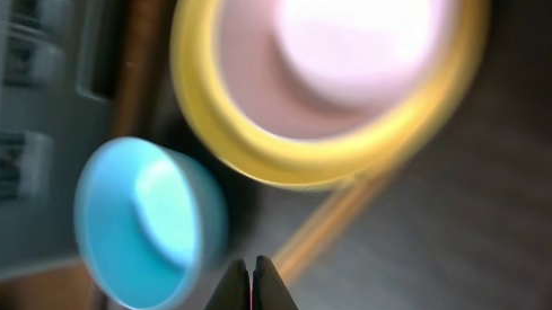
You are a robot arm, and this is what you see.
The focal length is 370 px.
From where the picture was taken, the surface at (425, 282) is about 20.9cm away.
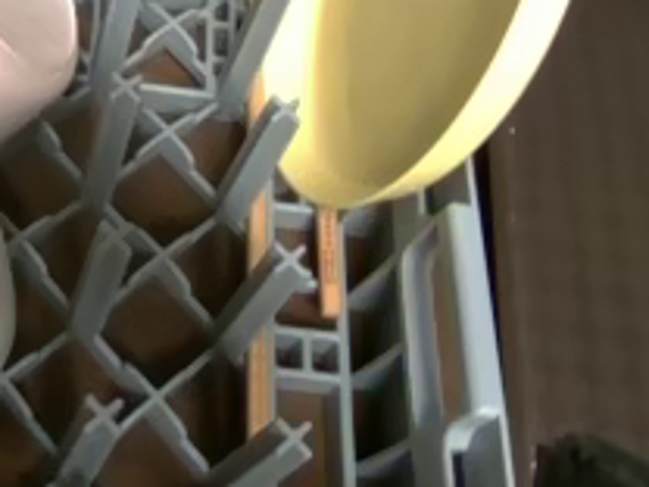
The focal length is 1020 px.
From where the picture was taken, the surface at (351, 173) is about 37.7cm away.
